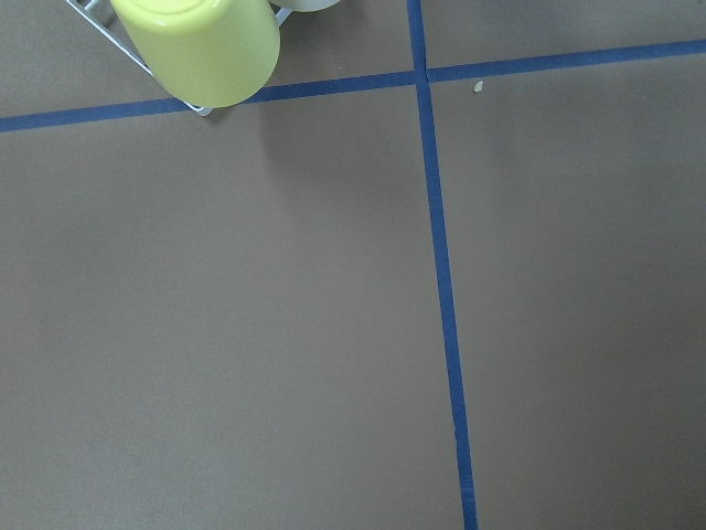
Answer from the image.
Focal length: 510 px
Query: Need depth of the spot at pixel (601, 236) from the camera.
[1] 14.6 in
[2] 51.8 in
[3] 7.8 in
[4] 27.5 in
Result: 1
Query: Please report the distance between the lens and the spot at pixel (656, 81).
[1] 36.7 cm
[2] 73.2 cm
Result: 1
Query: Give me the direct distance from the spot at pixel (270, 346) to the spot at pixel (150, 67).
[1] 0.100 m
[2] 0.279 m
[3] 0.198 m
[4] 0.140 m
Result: 3
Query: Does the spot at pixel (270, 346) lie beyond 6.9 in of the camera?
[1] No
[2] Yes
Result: 2
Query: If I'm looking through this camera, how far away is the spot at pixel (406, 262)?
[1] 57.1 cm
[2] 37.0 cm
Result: 2
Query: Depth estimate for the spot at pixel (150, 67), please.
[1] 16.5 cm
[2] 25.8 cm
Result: 2
